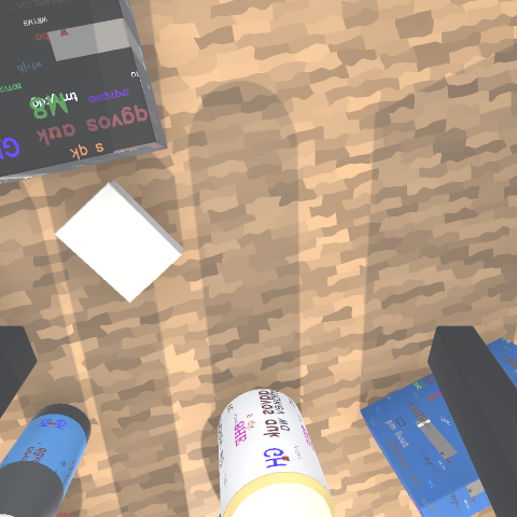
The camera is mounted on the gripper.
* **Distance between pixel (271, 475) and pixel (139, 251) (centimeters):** 17
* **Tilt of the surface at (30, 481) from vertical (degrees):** 25
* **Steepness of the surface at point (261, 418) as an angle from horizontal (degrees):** 90
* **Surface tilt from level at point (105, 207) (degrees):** 0
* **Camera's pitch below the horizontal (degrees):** 76
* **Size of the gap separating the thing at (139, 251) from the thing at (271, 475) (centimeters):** 12
